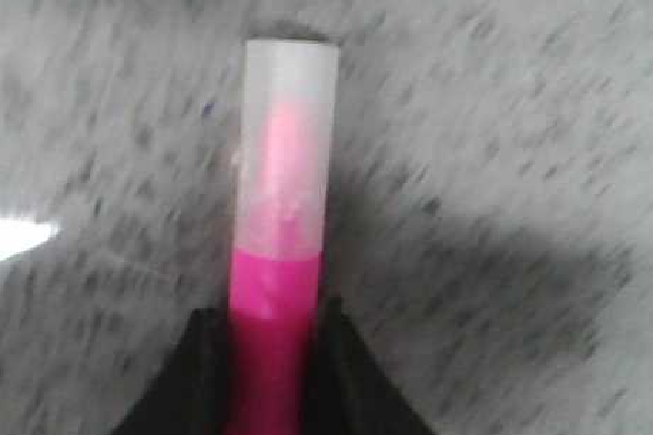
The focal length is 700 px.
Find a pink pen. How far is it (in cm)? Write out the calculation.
Position in the image: (290, 73)
Edges: (229, 285), (316, 292)
Size in the image = √((316 - 229)² + (292 - 285)²) = 87 px
True size ≈ 1.4 cm
Distance = focal length × true size / size in the image = 700 × 1.4 / 87 = 11.3 cm
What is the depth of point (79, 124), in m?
0.118
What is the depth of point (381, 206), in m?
0.130
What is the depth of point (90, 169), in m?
0.120
